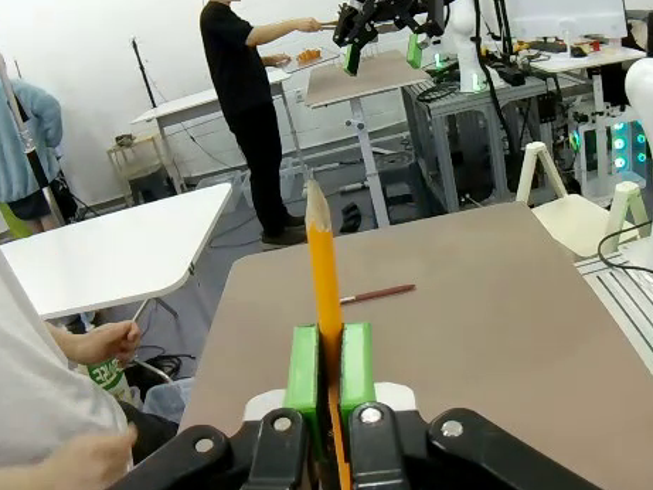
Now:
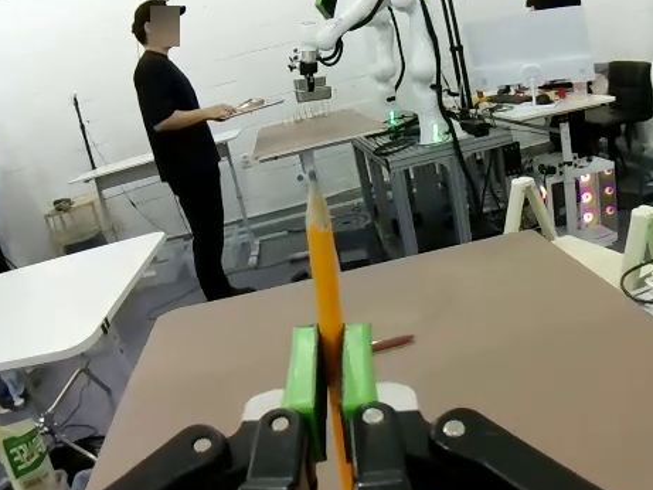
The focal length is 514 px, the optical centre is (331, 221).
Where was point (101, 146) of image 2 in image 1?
[159, 83]
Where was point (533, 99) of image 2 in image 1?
[568, 51]
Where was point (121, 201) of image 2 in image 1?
[181, 137]
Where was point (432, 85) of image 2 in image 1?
[472, 38]
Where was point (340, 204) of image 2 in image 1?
[390, 137]
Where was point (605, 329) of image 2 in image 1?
[549, 291]
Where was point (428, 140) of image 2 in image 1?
[467, 89]
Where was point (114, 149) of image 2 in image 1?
[172, 85]
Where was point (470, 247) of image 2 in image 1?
[472, 213]
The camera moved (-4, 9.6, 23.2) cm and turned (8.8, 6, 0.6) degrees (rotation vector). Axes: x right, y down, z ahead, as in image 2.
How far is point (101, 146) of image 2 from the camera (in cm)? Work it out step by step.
In image 1: (159, 83)
Lens distortion: too large to triangulate
Depth by eye ≈ 399.8 cm
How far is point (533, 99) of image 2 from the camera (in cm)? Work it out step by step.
In image 1: (568, 51)
Lens distortion: too large to triangulate
Depth by eye ≈ 244.7 cm
